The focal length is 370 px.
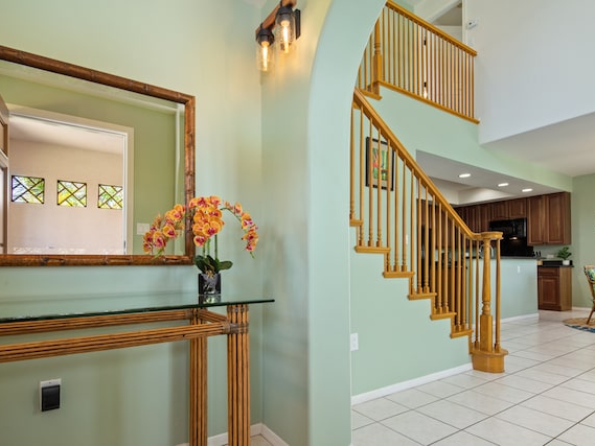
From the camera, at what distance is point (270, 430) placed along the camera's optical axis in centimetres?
206

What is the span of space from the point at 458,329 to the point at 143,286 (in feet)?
8.90

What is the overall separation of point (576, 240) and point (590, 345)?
381 centimetres

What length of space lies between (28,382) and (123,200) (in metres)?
0.89

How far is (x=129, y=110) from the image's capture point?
1.93 metres

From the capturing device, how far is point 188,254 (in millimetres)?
2008

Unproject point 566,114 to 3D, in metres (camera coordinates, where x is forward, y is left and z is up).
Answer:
(4.31, -3.23, 1.30)

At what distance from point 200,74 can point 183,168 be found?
21.9 inches

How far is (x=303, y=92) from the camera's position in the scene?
6.10 ft

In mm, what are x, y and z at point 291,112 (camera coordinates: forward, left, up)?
(1968, 32, 593)

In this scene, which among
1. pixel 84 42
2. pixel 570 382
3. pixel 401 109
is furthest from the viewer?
pixel 401 109

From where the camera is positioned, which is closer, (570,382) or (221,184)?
(221,184)

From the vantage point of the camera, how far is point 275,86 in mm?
2142

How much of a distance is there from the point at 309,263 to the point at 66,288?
3.64 feet

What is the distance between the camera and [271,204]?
7.03ft

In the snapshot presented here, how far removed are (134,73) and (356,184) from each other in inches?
82.9

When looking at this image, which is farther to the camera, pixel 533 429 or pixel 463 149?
pixel 463 149

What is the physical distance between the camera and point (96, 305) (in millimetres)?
1393

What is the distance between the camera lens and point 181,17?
80.9 inches

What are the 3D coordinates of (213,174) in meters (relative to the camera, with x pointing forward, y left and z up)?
(2.13, 0.48, 0.28)

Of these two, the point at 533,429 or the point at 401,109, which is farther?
the point at 401,109

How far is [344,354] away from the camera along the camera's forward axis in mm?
1893

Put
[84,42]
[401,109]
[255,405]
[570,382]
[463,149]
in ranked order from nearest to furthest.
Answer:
[84,42]
[255,405]
[570,382]
[401,109]
[463,149]
